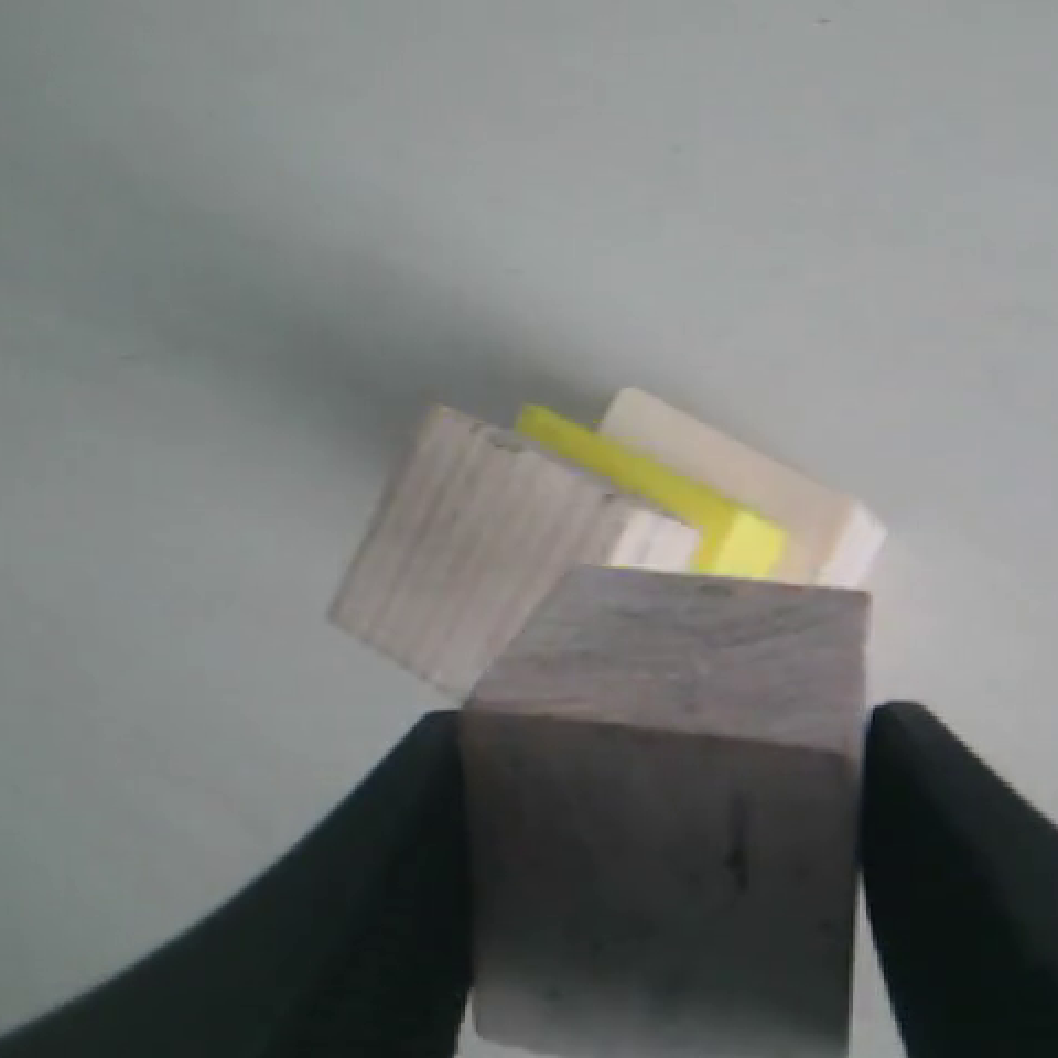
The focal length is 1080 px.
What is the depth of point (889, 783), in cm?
10.6
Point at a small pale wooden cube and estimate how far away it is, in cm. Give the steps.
Location: (483, 519)
Endpoints: (449, 692), (569, 466)
Apparent size = sqrt((569 - 449)**2 + (692 - 466)**2) = 256 px
True size ~ 4.7 cm
Distance from the camera = focal length * true size / apparent size = 1080 * 4.7 / 256 = 19.8 cm
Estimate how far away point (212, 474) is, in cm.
46.1
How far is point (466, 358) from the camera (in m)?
0.431
